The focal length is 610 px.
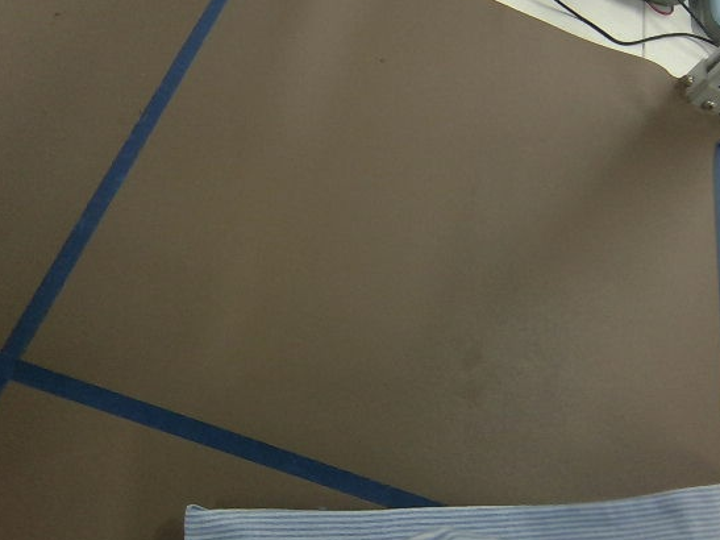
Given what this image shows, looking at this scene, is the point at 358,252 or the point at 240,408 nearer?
the point at 240,408

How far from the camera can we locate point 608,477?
0.34 m

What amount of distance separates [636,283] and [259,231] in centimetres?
24.9

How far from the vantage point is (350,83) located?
41.9 centimetres

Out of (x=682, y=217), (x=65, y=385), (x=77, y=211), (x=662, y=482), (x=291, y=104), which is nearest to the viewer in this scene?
(x=65, y=385)

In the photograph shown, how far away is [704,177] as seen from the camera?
0.48m

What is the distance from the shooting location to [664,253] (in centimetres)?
42.7

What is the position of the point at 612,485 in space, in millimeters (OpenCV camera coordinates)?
(138, 118, 336)

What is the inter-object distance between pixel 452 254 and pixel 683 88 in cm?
29.0

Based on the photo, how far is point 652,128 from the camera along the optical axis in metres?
0.48

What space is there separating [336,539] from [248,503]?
0.143 ft

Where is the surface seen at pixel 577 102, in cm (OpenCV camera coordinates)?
(16.7, -12.9, 47.4)

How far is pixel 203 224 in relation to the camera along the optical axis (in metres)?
0.34

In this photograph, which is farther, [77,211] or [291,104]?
[291,104]

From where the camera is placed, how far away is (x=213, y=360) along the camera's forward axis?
0.31 metres

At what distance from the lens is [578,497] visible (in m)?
0.33

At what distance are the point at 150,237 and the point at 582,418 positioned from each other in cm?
26.1

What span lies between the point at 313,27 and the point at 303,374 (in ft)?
0.83

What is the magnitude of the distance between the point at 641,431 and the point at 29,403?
0.33 metres

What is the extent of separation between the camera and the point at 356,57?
1.415 ft

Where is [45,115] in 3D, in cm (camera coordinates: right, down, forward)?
(-17.7, -8.7, 34.3)

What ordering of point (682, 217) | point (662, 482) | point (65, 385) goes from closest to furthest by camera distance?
point (65, 385) < point (662, 482) < point (682, 217)

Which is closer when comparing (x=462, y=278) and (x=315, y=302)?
(x=315, y=302)
